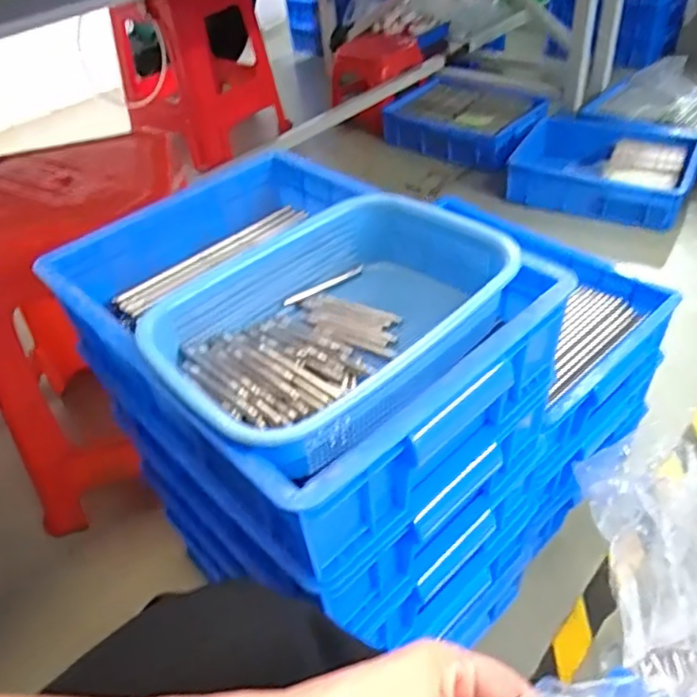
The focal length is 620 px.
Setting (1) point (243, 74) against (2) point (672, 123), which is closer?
(2) point (672, 123)

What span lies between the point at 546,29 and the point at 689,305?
1.507 metres

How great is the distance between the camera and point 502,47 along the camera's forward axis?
219.0cm

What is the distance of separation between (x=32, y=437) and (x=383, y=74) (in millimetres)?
1546

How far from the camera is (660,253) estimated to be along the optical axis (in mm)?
1381

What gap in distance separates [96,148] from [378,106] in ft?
3.935

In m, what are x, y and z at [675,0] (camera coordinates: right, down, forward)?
(1.086, -1.157, 2.065)

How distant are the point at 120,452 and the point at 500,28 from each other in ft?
6.914

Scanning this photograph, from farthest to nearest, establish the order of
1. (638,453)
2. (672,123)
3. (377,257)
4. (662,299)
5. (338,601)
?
(672,123), (638,453), (662,299), (377,257), (338,601)

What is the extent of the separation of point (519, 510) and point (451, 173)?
128.1 cm

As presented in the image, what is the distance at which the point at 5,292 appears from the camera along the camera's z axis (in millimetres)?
726

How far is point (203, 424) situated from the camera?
1.354ft

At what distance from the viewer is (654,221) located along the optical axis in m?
1.431

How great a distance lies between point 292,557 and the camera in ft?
1.479

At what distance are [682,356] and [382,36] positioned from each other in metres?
1.586

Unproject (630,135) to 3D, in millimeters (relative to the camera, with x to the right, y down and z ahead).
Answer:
(736, -558, 1626)

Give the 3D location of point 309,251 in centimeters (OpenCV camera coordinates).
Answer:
(-3.7, -9.2, 59.1)

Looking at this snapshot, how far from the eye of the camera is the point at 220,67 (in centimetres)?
213.3

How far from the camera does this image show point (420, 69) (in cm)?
193.5

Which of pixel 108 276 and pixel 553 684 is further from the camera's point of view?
pixel 108 276

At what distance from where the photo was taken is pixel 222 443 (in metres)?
0.407

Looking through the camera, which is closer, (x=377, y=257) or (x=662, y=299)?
(x=377, y=257)

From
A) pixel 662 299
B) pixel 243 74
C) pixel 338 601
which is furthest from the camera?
pixel 243 74
